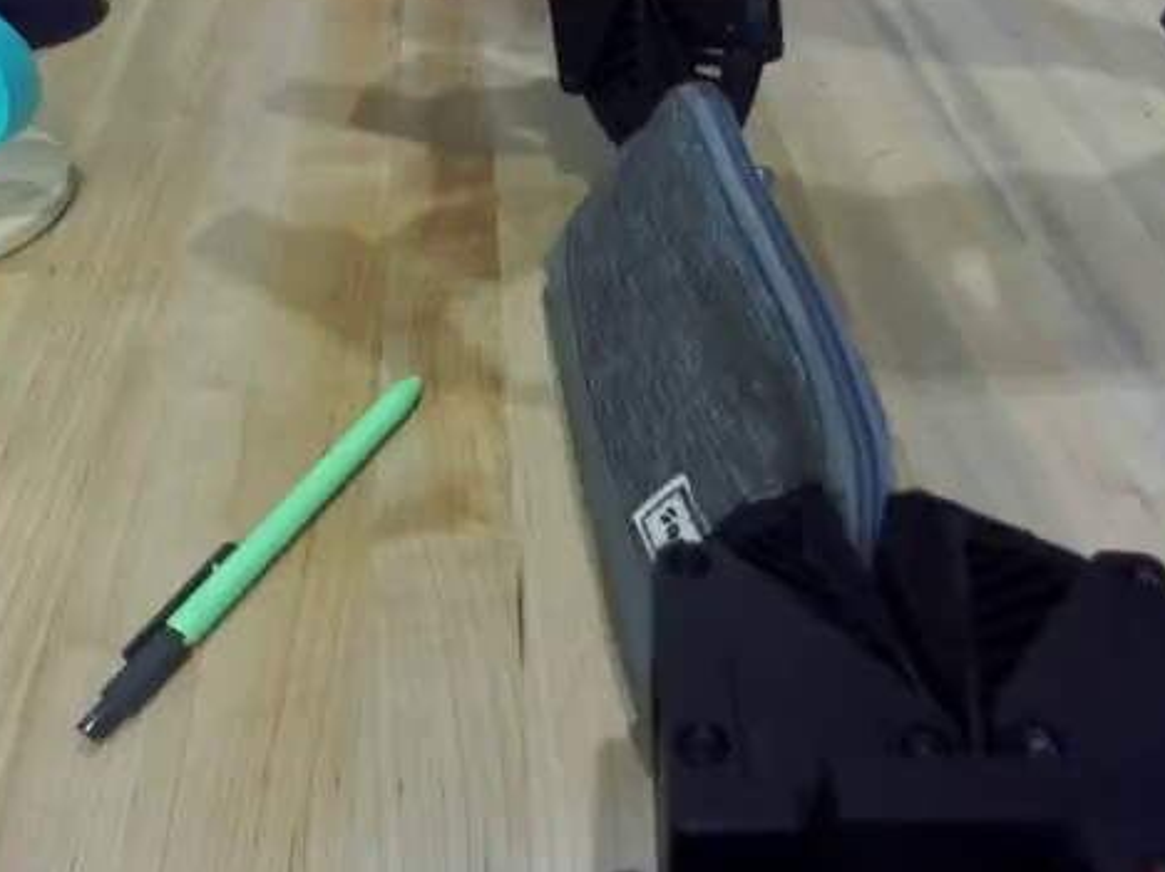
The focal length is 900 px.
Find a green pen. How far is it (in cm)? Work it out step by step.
Position in the image: (227, 577)
Endpoints: (82, 733), (408, 378)
Span in the image = sqrt((408 - 82)**2 + (733 - 378)**2) = 482 px
Real span ~ 14.3 cm
Depth = focal length * real span / span in the image = 900 * 14.3 / 482 = 26.7 cm
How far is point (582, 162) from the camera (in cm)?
41.7
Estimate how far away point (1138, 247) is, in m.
0.391
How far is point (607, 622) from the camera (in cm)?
27.1
